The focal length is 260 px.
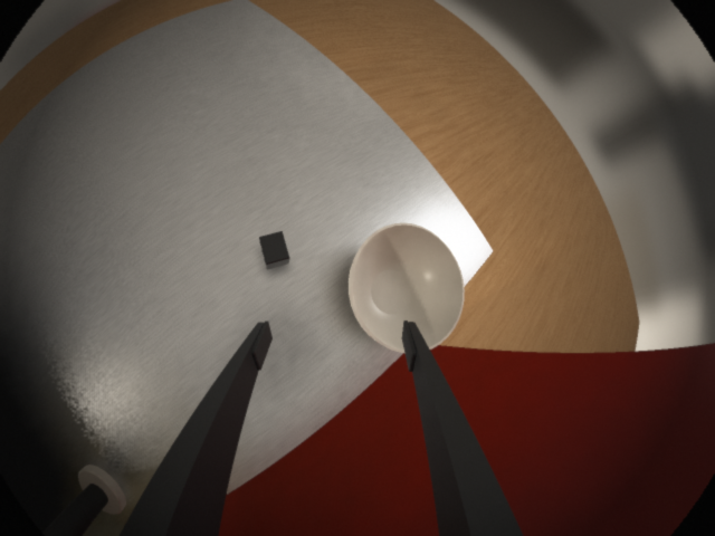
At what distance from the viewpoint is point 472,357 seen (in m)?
0.68

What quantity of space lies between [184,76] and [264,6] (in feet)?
7.64

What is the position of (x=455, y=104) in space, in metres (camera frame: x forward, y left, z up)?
(1.664, -0.785, 1.314)

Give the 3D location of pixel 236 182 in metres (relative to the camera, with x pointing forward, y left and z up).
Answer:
(0.316, 0.169, 0.119)

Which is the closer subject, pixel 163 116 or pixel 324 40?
pixel 163 116

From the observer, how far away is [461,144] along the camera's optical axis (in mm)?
1554

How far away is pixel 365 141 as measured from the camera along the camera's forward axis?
39.6cm

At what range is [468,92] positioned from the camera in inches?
70.91

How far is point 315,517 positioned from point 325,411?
1.486ft

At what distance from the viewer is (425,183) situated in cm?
41.7

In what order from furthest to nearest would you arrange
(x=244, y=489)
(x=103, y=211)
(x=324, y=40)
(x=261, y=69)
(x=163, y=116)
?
(x=324, y=40) → (x=244, y=489) → (x=261, y=69) → (x=163, y=116) → (x=103, y=211)

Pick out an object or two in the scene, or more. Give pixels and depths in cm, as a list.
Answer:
- bowl (406,285): 36.1 cm
- block (274,250): 28.4 cm

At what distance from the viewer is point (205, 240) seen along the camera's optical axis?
0.29 metres

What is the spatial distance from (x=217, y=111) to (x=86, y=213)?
10.69 inches

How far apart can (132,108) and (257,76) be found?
249 millimetres

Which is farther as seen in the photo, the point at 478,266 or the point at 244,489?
the point at 244,489

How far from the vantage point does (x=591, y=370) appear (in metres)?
0.32

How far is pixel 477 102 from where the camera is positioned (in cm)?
180.3
